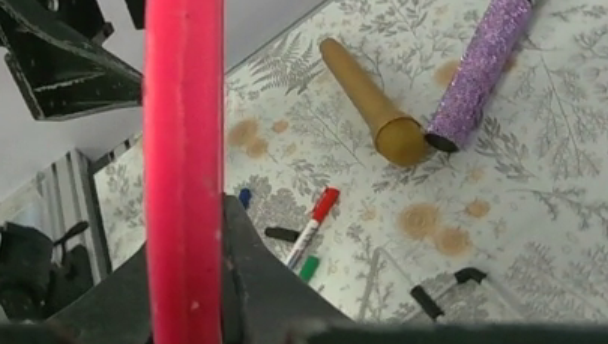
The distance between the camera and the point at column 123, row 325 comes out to 0.075 meters.
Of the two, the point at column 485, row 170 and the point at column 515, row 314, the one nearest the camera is the point at column 515, row 314.
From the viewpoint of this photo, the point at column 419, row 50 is 0.773 meters away.
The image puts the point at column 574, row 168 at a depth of 0.608 meters.
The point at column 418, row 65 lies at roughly 0.762 meters from the camera.
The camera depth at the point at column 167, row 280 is 0.065 meters.
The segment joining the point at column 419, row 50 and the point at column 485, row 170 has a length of 0.193 meters.
